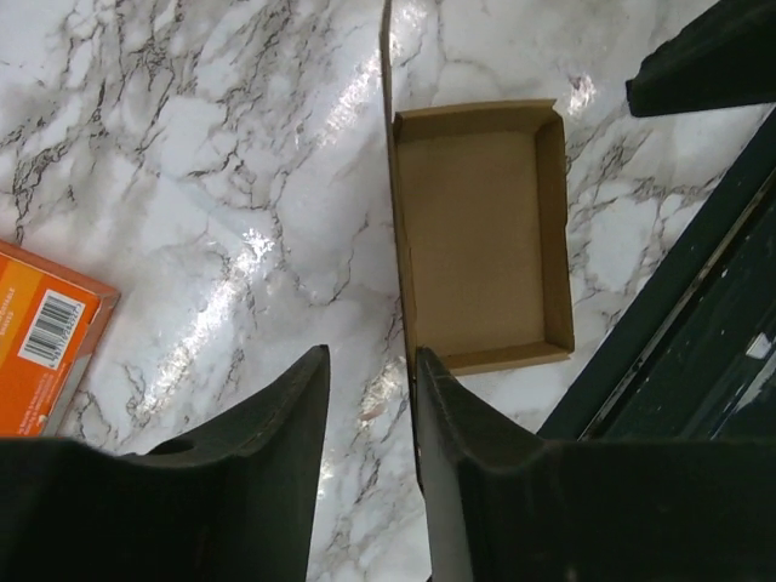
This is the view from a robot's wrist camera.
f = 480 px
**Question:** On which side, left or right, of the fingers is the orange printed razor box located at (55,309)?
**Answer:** Left.

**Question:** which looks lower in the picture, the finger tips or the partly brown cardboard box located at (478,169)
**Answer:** The finger tips.

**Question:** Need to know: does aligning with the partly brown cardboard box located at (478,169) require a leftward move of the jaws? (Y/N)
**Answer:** N.

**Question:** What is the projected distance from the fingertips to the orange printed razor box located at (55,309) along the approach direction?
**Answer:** 0.056 metres.

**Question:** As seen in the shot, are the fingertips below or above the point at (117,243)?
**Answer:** Below.

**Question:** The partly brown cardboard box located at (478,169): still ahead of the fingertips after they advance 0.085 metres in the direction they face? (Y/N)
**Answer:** Y.

